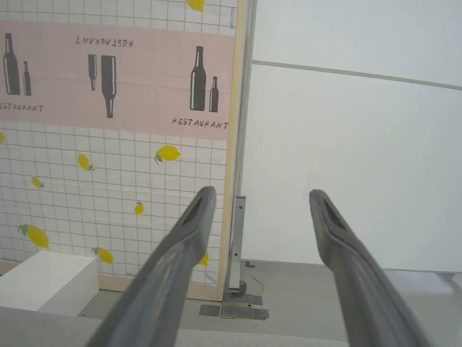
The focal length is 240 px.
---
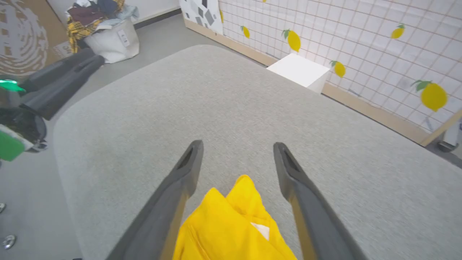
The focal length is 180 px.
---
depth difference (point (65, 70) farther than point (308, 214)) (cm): 13.1
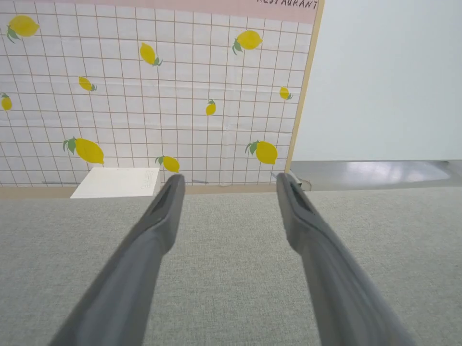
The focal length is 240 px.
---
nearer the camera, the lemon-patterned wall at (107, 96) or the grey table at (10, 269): grey table
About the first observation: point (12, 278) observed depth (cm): 77.5
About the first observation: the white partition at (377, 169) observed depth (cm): 88.7
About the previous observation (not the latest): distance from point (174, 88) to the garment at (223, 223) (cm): 33.0
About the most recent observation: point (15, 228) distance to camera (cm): 23.1
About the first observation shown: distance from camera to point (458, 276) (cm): 104.7
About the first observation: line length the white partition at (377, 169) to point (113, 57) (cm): 99.7
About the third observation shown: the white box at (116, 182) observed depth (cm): 70.5
